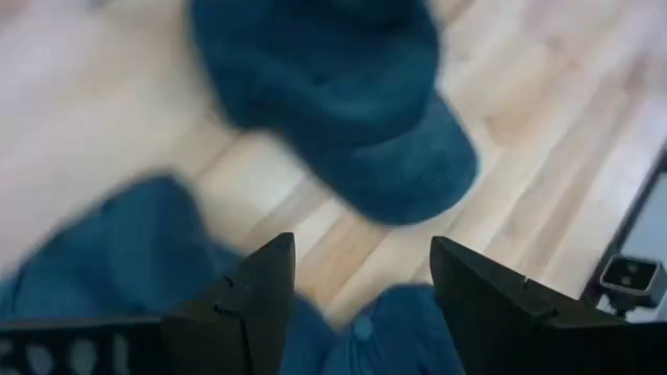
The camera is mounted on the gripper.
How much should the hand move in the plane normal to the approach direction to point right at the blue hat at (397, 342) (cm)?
3.9 centimeters right; 15.4 centimeters down

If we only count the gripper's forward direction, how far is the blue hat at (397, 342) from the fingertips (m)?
roughly 0.120 meters

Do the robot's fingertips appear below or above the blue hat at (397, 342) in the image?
above

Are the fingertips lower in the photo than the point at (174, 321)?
no

